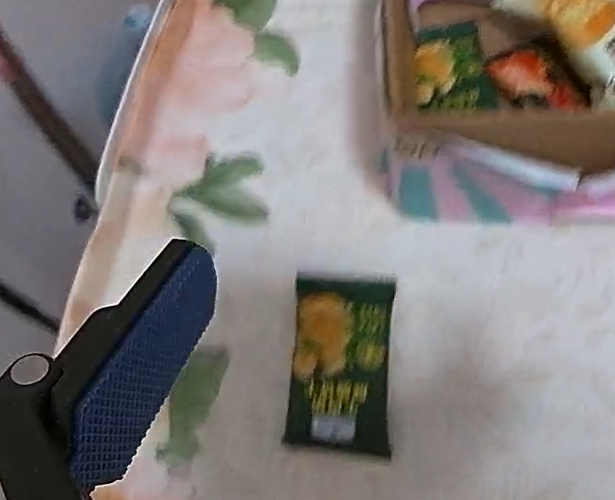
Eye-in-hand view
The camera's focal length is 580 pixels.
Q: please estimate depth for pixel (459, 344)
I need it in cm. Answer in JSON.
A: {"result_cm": 28.8}
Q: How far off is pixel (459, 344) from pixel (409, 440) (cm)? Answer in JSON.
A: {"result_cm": 5.6}
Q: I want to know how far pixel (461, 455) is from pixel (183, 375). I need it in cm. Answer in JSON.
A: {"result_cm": 14.5}
